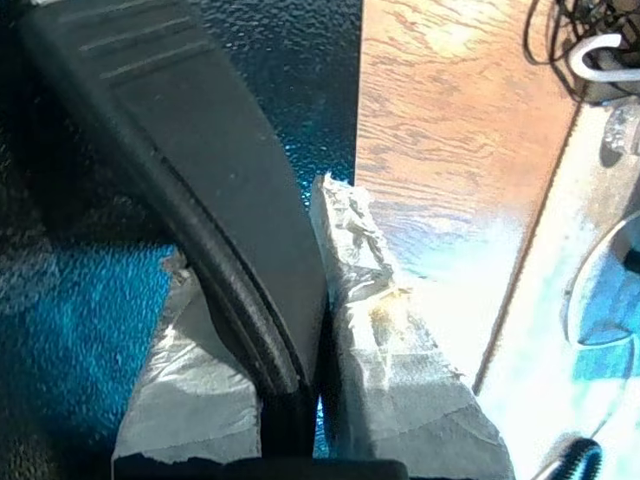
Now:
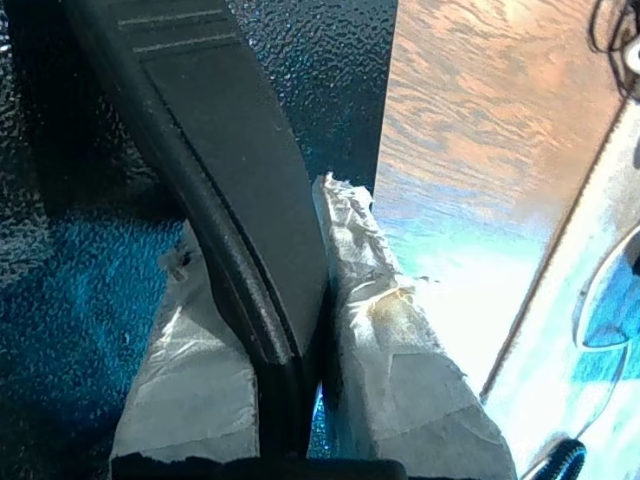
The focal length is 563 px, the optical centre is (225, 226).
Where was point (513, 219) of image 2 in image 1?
[473, 227]
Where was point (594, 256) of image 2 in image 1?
[574, 255]
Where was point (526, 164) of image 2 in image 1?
[478, 174]
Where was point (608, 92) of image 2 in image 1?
[558, 99]
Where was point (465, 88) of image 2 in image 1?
[397, 113]
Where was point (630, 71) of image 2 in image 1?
[579, 77]
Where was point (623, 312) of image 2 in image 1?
[621, 308]
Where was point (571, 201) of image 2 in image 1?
[536, 205]
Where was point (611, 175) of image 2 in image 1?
[578, 176]
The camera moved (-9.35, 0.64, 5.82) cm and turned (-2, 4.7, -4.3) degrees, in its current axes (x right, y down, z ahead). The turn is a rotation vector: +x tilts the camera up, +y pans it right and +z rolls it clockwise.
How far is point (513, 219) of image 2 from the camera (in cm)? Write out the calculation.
Same point in image 1: (473, 227)
Lens distortion: small
Corrected for the turn = (473, 227) rotated by (2, -4.7, 4.3) degrees = (420, 224)
Disparity in x = 420 - 513 = -93 px
Pixels from centre = 420 - 225 = 195 px
Depth = (focal length · move right - pixels from centre · move ahead) / disparity = (563 · (-9.35) - 195 · 5.82) / (-93) = (-5264.05 - 1134.9) / (-93) = -6398.95 / (-93) = 68.8 cm
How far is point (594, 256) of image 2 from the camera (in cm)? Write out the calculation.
Same point in image 1: (574, 255)
Lens distortion: too large to triangulate
Depth by eye ≈ 80.3 cm
